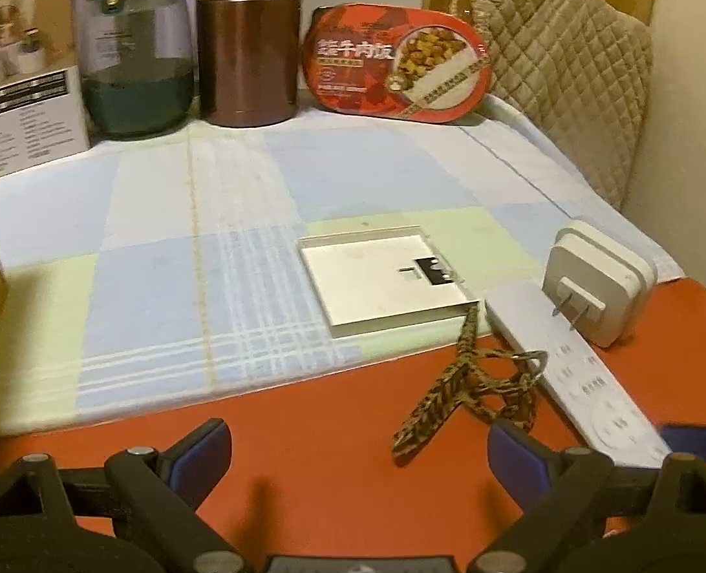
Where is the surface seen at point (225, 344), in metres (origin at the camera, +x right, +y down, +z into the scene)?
(-0.066, 0.030, 0.242)

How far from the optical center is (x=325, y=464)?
19.4 cm

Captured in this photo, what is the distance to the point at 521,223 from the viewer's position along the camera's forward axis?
1.187 feet

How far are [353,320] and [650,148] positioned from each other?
83.2cm

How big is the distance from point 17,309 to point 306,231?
0.201m

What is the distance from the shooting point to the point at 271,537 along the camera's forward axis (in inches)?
6.51

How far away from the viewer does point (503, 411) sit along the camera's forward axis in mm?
217

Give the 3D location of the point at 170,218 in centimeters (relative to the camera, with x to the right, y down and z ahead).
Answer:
(-13.3, -5.1, 33.2)

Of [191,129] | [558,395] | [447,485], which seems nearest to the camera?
[447,485]

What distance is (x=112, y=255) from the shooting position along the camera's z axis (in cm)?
29.3

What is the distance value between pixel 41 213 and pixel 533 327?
370 mm

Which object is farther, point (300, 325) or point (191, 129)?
point (191, 129)

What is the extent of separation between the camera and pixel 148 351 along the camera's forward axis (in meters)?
0.233

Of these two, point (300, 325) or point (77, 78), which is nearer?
point (300, 325)

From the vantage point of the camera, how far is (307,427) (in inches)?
8.16

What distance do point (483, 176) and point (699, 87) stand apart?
0.608 m

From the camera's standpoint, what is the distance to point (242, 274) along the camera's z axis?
28.8 centimetres
